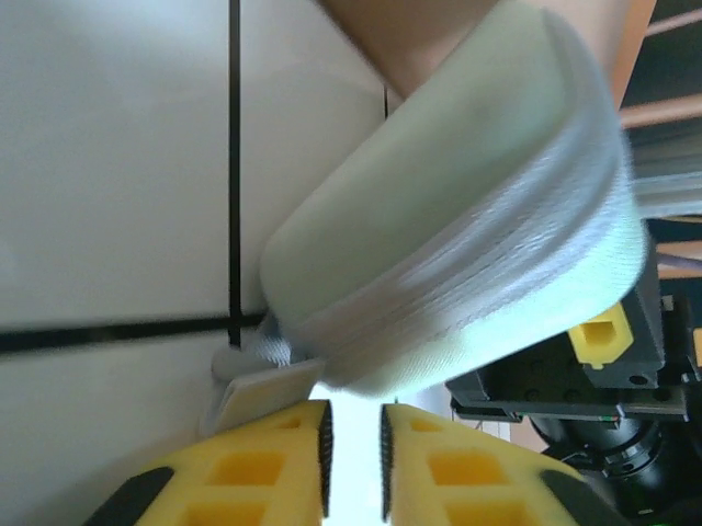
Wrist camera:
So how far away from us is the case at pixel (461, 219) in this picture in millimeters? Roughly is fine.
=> 75 mm
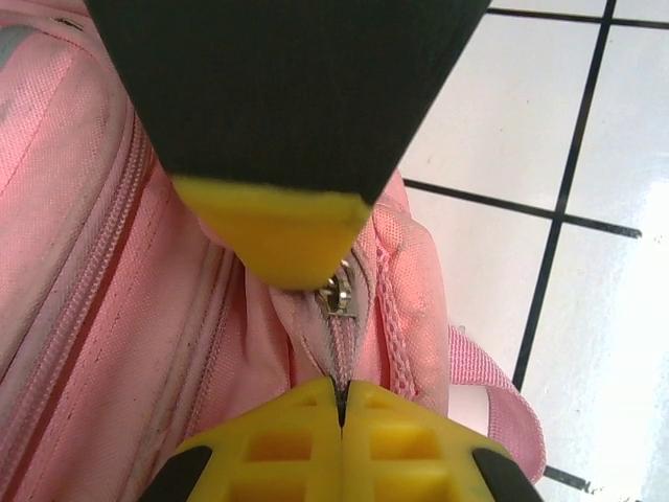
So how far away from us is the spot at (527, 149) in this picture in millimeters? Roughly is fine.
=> 187 mm
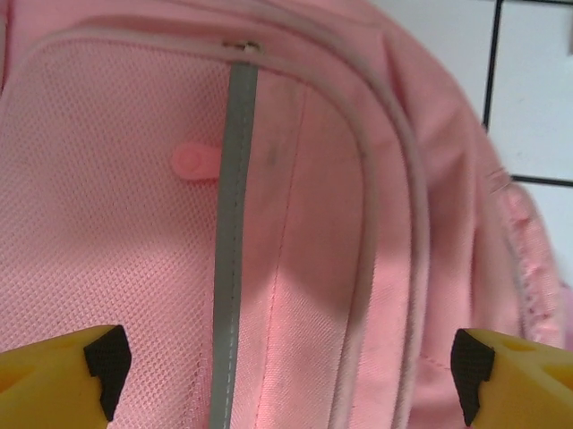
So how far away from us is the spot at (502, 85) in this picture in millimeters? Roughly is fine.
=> 197 mm
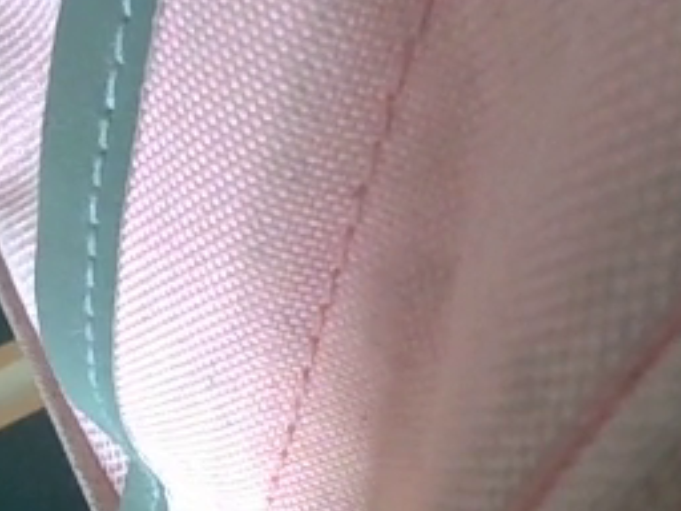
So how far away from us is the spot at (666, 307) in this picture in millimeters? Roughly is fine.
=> 55 mm
